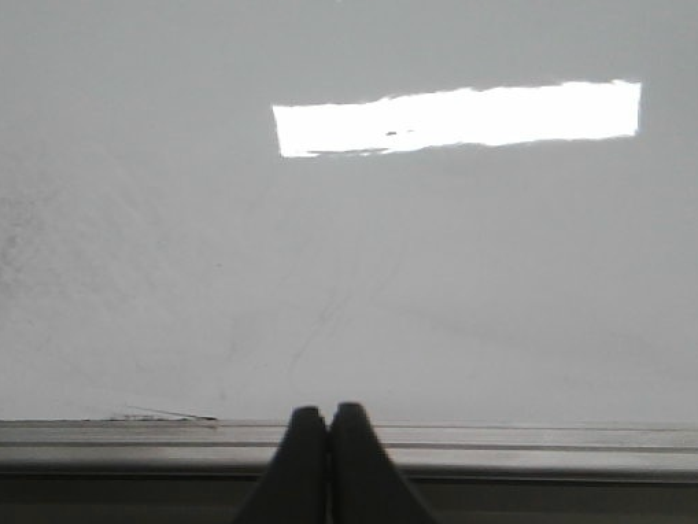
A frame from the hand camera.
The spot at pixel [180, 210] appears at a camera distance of 31.6 cm.
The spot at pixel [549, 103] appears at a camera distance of 30.9 cm.
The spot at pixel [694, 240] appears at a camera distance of 28.3 cm.
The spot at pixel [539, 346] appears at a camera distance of 28.0 cm.
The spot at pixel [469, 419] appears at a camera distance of 27.5 cm.
